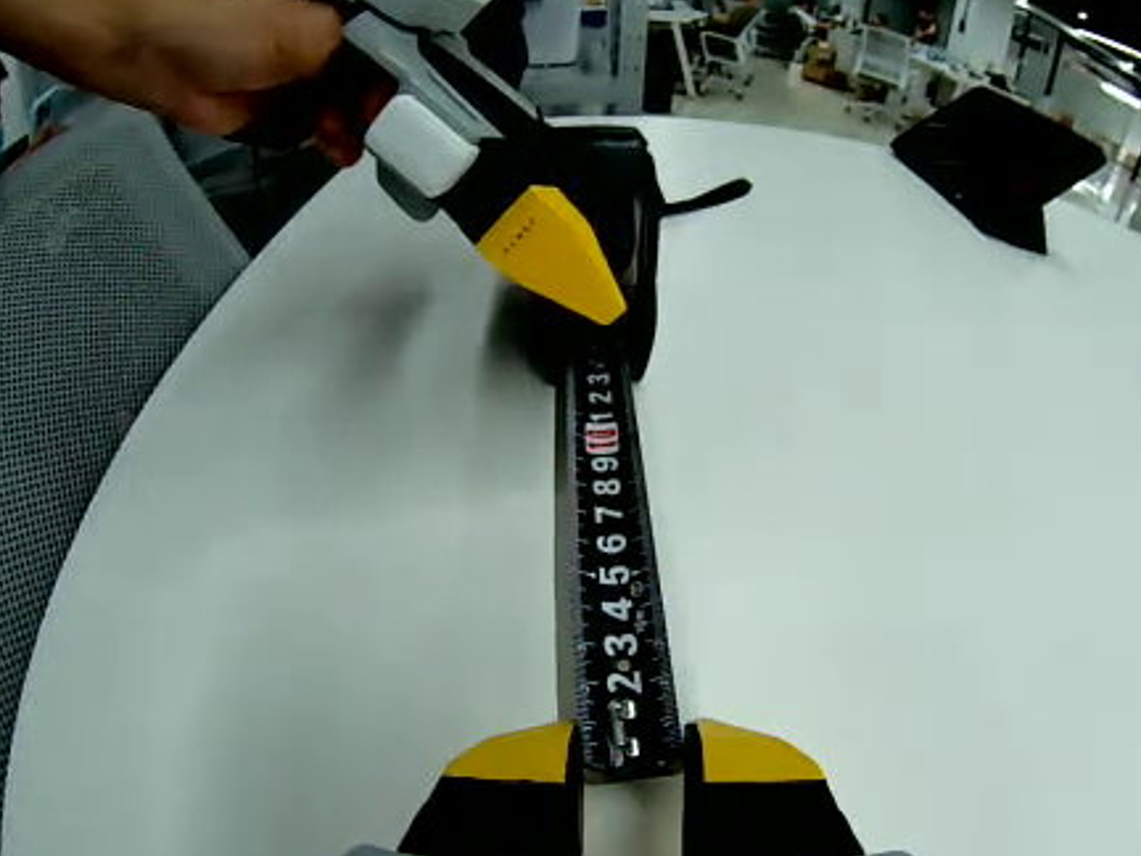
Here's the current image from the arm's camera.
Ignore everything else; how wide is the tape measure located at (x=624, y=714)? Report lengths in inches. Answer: 1.0
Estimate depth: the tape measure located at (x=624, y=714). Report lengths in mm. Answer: 111
